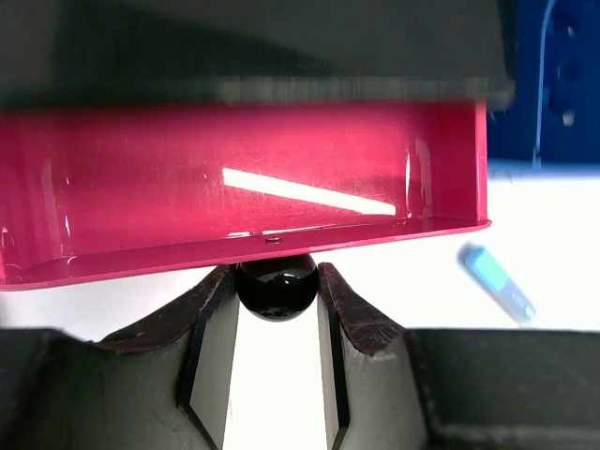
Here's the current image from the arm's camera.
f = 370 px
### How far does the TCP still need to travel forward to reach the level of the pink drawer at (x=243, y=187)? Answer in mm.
25 mm

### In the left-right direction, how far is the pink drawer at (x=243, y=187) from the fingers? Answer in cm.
left: 1.5 cm

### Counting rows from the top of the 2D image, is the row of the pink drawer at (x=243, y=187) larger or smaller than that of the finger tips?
smaller

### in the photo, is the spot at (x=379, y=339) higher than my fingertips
no

